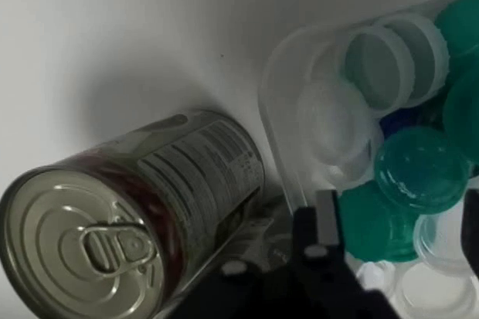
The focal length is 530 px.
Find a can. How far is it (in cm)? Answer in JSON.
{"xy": [117, 218], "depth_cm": 19.2}
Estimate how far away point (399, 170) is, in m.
0.24
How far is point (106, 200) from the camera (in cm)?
19.1
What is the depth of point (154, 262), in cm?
19.2
